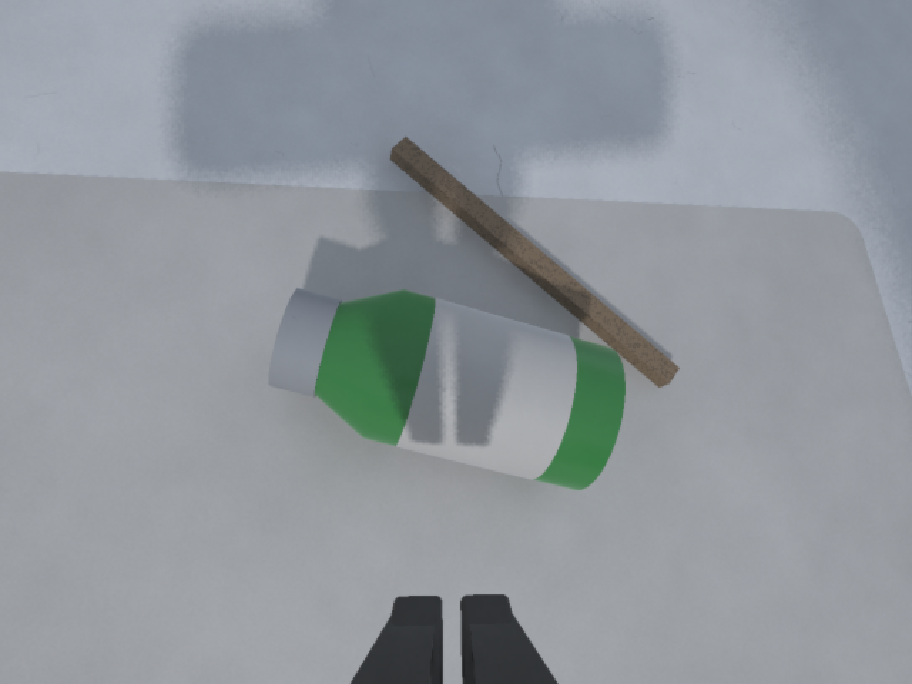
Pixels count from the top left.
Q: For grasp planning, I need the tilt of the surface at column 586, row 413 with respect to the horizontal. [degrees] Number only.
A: 14
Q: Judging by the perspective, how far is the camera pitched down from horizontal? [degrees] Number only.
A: 69
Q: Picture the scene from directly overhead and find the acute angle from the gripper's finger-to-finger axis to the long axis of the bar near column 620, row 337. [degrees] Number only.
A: 40
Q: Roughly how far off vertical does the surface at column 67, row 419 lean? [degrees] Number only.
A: 90
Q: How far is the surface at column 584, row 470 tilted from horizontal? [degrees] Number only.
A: 57
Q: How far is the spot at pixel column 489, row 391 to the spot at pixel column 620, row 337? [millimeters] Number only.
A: 79
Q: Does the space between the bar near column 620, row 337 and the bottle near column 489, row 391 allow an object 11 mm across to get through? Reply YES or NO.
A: YES.
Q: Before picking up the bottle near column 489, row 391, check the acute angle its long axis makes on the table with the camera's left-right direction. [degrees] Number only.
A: 12
